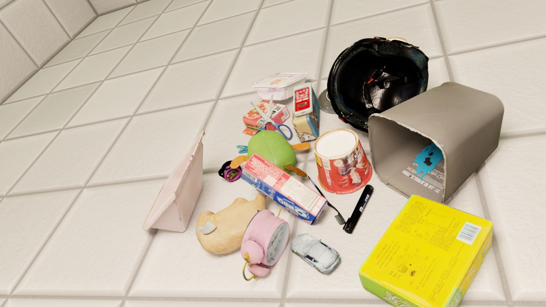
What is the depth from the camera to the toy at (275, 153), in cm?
106.3
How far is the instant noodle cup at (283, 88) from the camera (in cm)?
130.2
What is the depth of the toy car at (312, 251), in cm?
82.8
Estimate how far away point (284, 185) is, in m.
0.89
